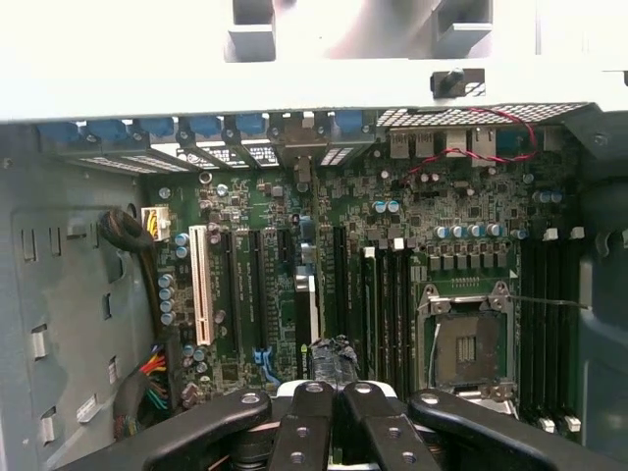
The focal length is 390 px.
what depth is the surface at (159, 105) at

132 millimeters

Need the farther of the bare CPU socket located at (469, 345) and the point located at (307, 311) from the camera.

the bare CPU socket

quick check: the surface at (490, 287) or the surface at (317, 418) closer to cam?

the surface at (317, 418)

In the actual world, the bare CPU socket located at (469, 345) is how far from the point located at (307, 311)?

152 millimeters

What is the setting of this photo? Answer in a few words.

Inside an open computer case

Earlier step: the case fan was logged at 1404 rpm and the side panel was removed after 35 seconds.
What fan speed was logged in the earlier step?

The fan speed was logged at 1404 rpm.

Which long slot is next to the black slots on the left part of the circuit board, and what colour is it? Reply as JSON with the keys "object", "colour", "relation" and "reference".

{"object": "long slot", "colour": "white", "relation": "next to", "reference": "black slots"}

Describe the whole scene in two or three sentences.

The view looks into an open metal computer case with a large green circuit board full of slots, connectors and small components. A bundle of colourful wires runs down the left side, and a thin red wire loops near the top right. A black gripper reaches in from the bottom of the view.

